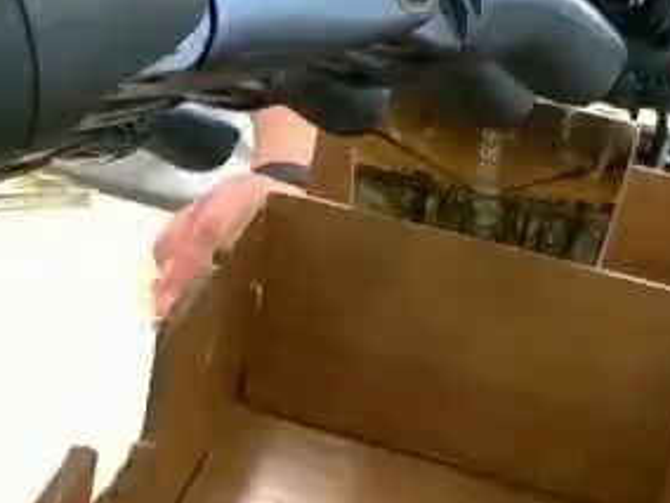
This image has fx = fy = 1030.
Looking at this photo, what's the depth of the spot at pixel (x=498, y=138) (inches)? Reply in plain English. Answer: That's 7.7 inches.
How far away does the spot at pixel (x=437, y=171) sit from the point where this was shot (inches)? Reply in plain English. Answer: The spot at pixel (x=437, y=171) sits about 8.1 inches away.
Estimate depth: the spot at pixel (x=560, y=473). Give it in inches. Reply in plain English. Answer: About 8.5 inches from the camera.
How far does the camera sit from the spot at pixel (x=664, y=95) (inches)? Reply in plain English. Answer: It's 84.6 inches away.
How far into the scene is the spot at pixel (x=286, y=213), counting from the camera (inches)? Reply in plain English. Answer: Its depth is about 8.5 inches.
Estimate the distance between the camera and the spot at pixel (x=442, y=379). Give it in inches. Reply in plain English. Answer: Roughly 8.6 inches.
